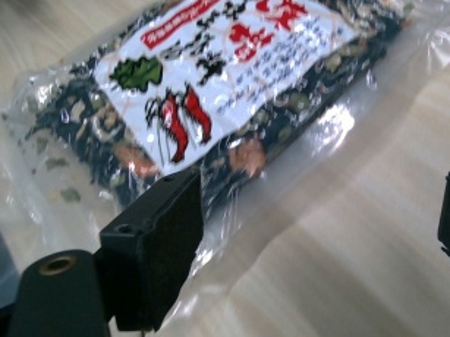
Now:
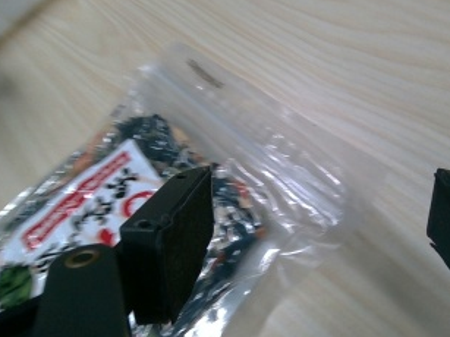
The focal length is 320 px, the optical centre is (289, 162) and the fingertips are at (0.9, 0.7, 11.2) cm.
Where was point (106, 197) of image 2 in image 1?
[235, 0]
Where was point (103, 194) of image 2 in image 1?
out of view
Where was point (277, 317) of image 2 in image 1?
[427, 95]
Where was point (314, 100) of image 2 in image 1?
out of view
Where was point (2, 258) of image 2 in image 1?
[120, 55]
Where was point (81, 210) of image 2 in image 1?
[206, 14]
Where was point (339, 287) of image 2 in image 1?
out of view
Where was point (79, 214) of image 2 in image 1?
[205, 17]
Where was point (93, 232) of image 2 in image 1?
[223, 27]
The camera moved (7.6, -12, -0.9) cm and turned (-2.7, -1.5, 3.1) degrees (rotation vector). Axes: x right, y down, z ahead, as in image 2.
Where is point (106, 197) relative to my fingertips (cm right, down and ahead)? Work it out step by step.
In image 1: (235, 0)
Lens distortion: small
Corrected for the turn = (235, 0) rotated by (2.7, 1.5, -3.1) degrees = (233, -16)
Parallax in y = -16 - 197 = -213 px
Pixels from centre = -16 - 162 = -178 px
Depth = (focal length · move down - pixels from centre · move ahead) / parallax = (320 · (-12) - (-178) · (-0.9)) / (-213) = (-3840 - 160.2) / (-213) = -4000.2 / (-213) = 18.8 cm
Right of the camera ≈ -10.9 cm
Down from the camera ≈ 2.1 cm
Offset = (right, down, depth) - fingertips = (-10.9, 2.1, 18.8) - (0.9, 0.7, 11.2) = (-11.8, 1.4, 7.6) cm
Is that point where the fingertips would close? no
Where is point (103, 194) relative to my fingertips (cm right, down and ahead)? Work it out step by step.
In image 1: out of view, so can't triangulate
Estimated depth ≈ 18.9 cm
Right of the camera = (x - centre x) · depth / focal length = (103 - 289) · 18.9 / 320 = -11.0 cm
Down from the camera = (y - centre y) · depth / focal length = (194 - 162) · 18.9 / 320 = 1.9 cm
Offset = (right, down, depth) - fingertips = (-11.0, 1.9, 18.9) - (0.9, 0.7, 11.2) = (-11.9, 1.2, 7.7) cm
Is that point where the fingertips would close? no
